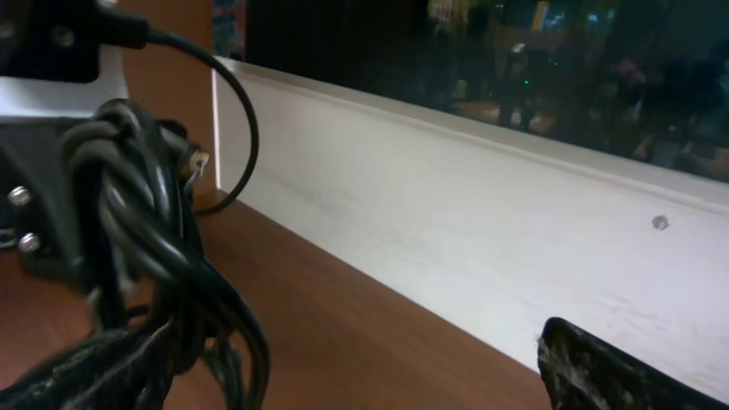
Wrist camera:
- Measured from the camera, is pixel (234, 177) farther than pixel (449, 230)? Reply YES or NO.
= YES.
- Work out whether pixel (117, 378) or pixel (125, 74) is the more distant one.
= pixel (125, 74)
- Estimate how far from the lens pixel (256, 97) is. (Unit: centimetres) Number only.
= 94
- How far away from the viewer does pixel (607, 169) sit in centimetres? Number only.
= 52
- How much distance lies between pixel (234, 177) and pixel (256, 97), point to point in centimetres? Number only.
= 27
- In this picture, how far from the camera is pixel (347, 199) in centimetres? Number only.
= 84
